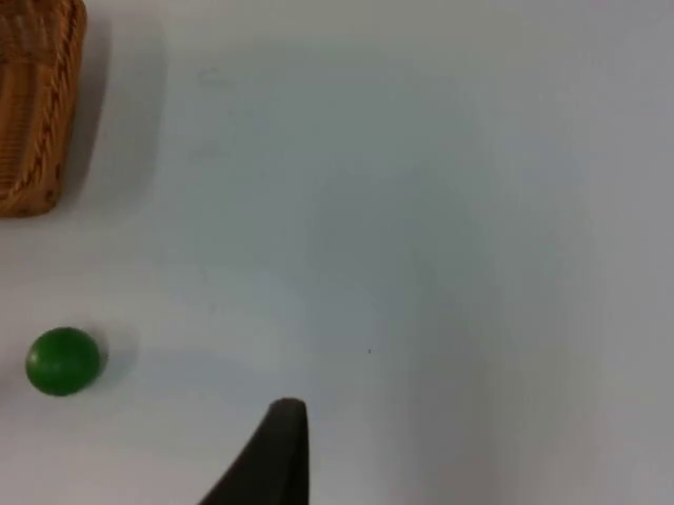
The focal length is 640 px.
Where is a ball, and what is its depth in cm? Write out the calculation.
Pixel: (64, 362)
Edges: (66, 327), (66, 395)
Apparent size = 395 - 327 = 68 px
Actual size ~ 4.3 cm
Depth = focal length * actual size / apparent size = 640 * 4.3 / 68 = 40.5 cm
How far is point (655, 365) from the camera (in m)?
0.410
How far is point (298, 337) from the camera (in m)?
0.434
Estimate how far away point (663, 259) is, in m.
0.435
